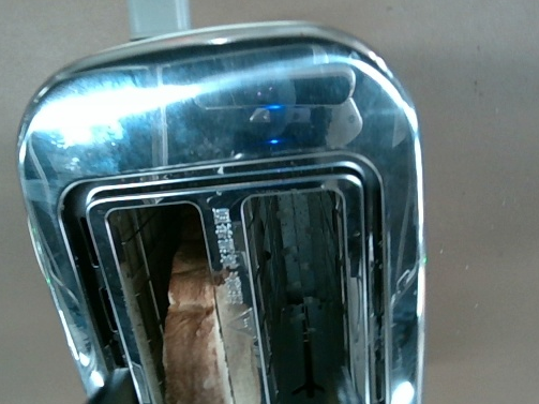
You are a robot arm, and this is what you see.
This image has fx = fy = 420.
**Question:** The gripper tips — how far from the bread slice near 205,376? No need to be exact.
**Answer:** approx. 2 centimetres

